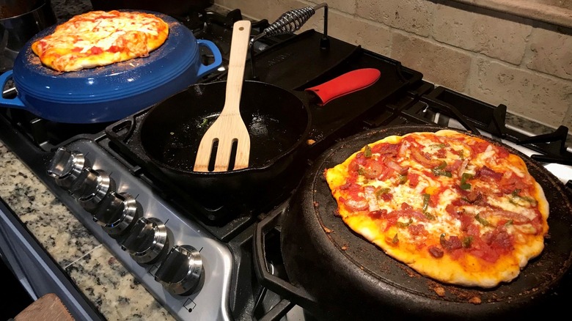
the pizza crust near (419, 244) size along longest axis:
24.3 cm
